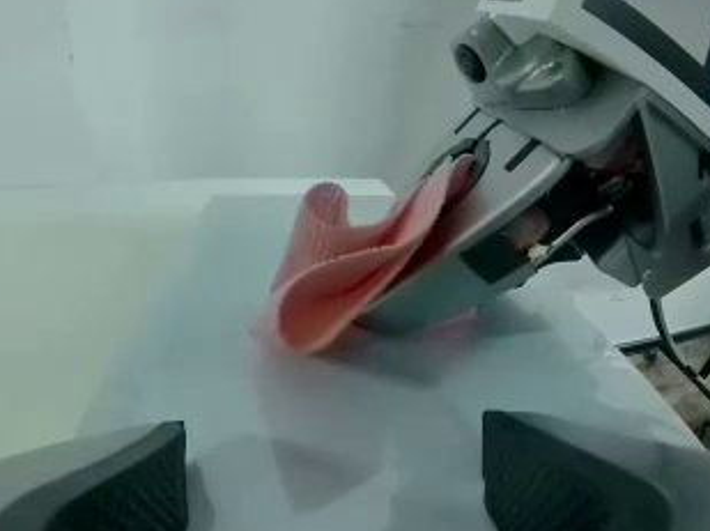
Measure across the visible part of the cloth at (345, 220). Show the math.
Actual span ≈ 4.4 cm
Edge pixels: (313, 188), (399, 274)
Span in the image = sqrt((399 - 313)^2 + (274 - 188)^2) = 122 px
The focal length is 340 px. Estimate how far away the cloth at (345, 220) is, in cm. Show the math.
Depth = focal length * actual span / span in the image = 340 * 4.4 / 122 = 12.3 cm
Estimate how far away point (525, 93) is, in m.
0.102
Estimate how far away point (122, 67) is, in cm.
47.6
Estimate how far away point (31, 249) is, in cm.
31.5
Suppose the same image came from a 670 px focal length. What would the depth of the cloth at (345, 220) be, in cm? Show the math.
Depth = focal length * actual span / span in the image = 670 * 4.4 / 122 = 24.2 cm
